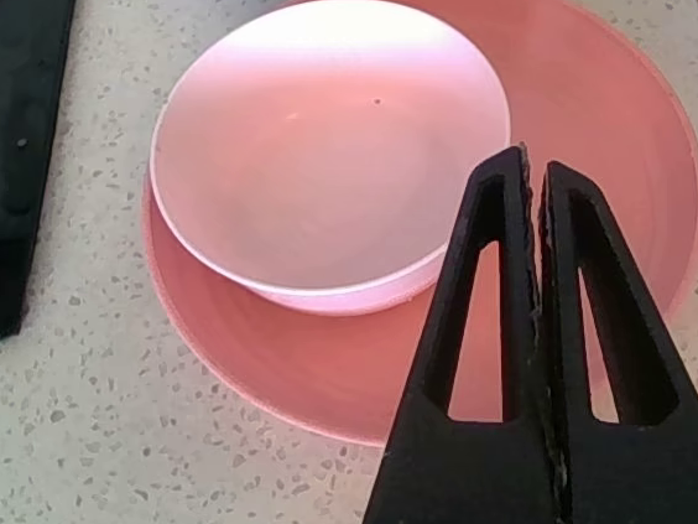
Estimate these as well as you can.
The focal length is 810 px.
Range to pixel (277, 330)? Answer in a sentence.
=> The range from the camera to pixel (277, 330) is 29.7 cm.
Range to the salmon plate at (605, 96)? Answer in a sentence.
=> The range from the camera to the salmon plate at (605, 96) is 31.5 cm.
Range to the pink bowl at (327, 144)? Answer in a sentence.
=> The range from the camera to the pink bowl at (327, 144) is 32.9 cm.
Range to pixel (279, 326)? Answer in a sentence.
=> The range from the camera to pixel (279, 326) is 29.8 cm.
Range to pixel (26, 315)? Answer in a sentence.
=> The range from the camera to pixel (26, 315) is 32.9 cm.
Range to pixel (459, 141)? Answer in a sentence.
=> The range from the camera to pixel (459, 141) is 30.5 cm.
